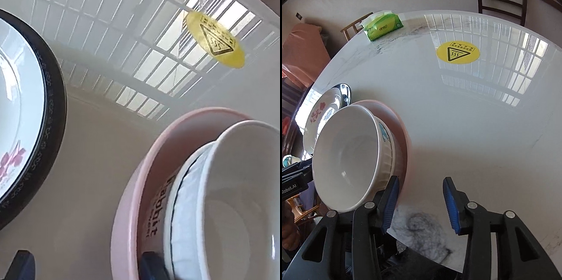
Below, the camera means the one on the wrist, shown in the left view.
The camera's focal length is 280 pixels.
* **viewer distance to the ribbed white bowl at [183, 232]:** 10 centimeters
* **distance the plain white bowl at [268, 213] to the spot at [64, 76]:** 18 centimeters
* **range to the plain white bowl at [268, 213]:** 17 centimeters
